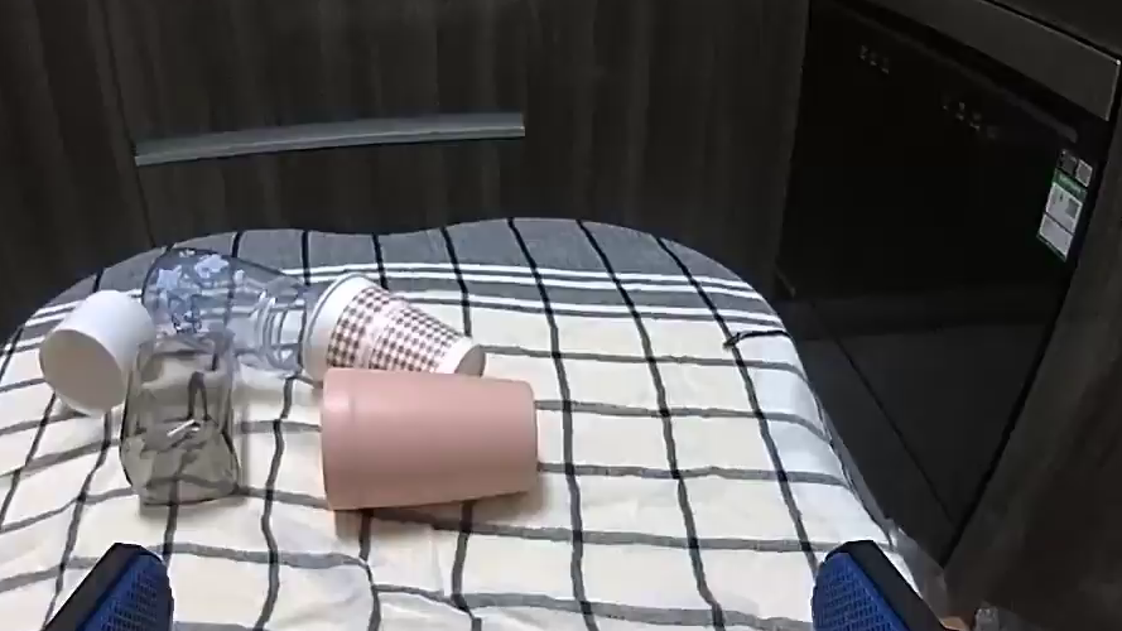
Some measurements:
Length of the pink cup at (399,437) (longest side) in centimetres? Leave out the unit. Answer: 10
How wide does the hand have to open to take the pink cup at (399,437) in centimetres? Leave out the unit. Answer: 6
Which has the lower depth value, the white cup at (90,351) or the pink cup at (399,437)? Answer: pink cup
